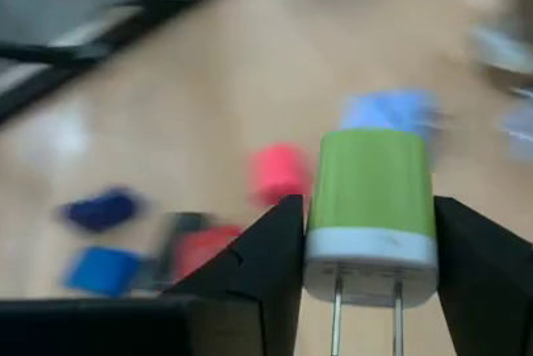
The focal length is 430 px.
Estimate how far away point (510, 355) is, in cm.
6.5
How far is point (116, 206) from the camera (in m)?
0.353
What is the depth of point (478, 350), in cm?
7.5
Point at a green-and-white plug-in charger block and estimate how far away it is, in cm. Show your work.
Location: (370, 235)
Endpoints: (307, 243), (436, 248)
Size in the image = sqrt((436 - 307)^2 + (248 - 243)^2) = 129 px
Actual size ≈ 2.5 cm
Distance = focal length * actual size / size in the image = 430 * 2.5 / 129 = 8.3 cm
